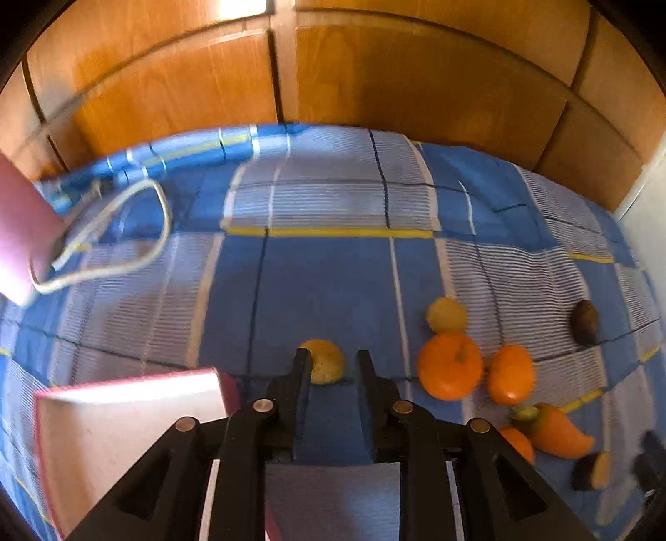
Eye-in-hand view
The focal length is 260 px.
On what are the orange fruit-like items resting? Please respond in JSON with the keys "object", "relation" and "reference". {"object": "orange fruit-like items", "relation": "on", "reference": "blue checked cloth"}
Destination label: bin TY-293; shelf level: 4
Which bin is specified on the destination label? TY-293
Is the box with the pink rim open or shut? Open
Need depth of the surface at (115, 290) from the camera. Measure in cm. Just the number. 16.3
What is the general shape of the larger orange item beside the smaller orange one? Round
